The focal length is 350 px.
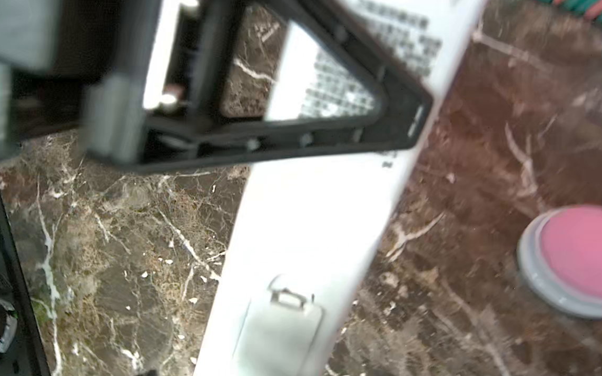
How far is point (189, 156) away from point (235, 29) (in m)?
0.038

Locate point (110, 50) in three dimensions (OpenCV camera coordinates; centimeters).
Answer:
(-4.3, -2.9, 7.5)

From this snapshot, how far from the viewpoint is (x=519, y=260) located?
339 millimetres

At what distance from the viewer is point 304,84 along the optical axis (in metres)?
0.102

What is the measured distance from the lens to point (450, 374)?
30.8 cm

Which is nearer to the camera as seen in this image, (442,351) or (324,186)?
(324,186)

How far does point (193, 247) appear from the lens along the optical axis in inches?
15.39

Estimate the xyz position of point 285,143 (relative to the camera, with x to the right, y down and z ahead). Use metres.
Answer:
(-0.005, -0.011, 0.098)

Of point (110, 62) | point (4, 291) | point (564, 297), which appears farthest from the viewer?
point (4, 291)

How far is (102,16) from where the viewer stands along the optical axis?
0.227ft

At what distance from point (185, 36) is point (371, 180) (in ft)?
0.214

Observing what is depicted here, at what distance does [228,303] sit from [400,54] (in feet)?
0.303

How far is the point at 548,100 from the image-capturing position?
416 millimetres

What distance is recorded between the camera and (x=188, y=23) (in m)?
0.082

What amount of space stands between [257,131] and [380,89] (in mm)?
34

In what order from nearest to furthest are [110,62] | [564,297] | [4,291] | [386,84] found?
[110,62]
[386,84]
[564,297]
[4,291]

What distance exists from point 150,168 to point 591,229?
13.99 inches

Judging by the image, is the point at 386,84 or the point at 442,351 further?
the point at 442,351

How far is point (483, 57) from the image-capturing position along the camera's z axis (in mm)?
455

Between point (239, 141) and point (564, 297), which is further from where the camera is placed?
point (564, 297)

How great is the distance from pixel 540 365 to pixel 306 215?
0.965ft

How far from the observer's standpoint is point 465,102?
16.89 inches

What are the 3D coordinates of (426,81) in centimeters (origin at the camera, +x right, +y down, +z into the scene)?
(3.4, -2.8, 10.3)
